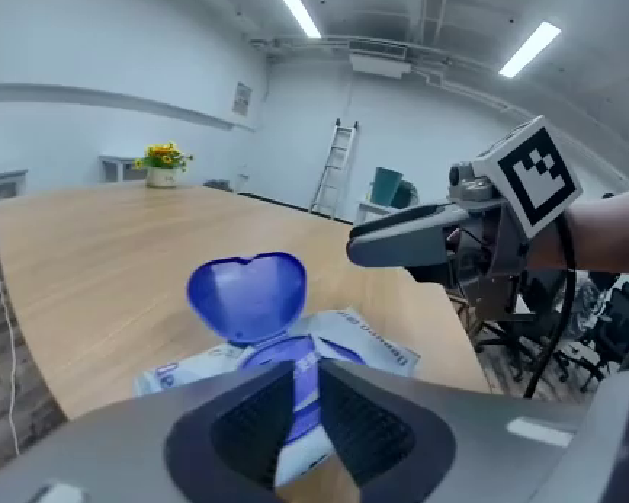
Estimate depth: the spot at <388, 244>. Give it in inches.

~6.4 in

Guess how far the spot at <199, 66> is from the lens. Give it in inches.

~93.7 in

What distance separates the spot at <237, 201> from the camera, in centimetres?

~75.7 cm

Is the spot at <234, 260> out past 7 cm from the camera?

yep

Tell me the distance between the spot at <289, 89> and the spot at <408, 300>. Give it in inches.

~189.9 in

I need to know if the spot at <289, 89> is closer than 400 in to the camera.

yep

